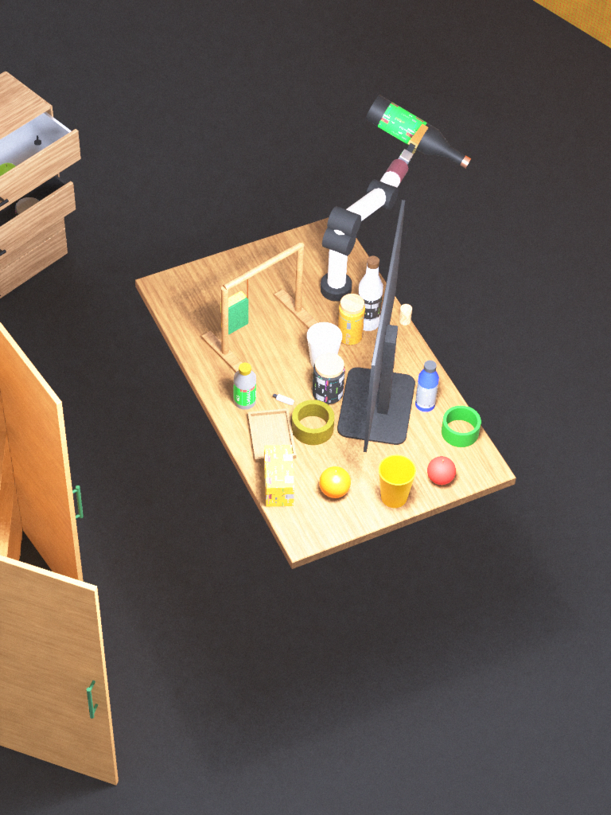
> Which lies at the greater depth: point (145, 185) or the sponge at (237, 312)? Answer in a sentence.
Ranking point (145, 185) and the sponge at (237, 312) by depth, the farther comes out as point (145, 185).
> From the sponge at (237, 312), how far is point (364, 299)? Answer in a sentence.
The actual distance between the sponge at (237, 312) and point (364, 299) is close to 0.32 meters.
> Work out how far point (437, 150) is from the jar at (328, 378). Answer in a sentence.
In the real scene, point (437, 150) and the jar at (328, 378) are separated by 0.84 meters, point to point.
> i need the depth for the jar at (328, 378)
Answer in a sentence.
The distance between the camera and the jar at (328, 378) comes out to 4.44 meters.
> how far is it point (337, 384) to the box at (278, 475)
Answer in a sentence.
The straight-line distance between point (337, 384) and the box at (278, 475) is 0.31 meters.
